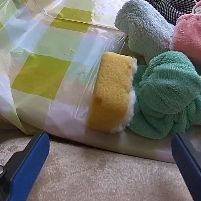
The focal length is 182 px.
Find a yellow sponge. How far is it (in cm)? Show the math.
Pixel: (109, 91)
Edge pixels: (93, 89), (135, 97)
Apparent span = √((135 − 93)² + (97 − 89)²) = 43 px
True span ≈ 3.1 cm
Distance from the camera = focal length × true span / apparent span = 182 × 3.1 / 43 = 13.1 cm
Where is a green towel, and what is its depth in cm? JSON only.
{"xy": [170, 94], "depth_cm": 13.4}
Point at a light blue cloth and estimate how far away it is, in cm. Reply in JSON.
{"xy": [142, 26], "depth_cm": 16.8}
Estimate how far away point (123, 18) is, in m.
0.17
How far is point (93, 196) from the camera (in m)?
0.10
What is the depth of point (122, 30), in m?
0.19
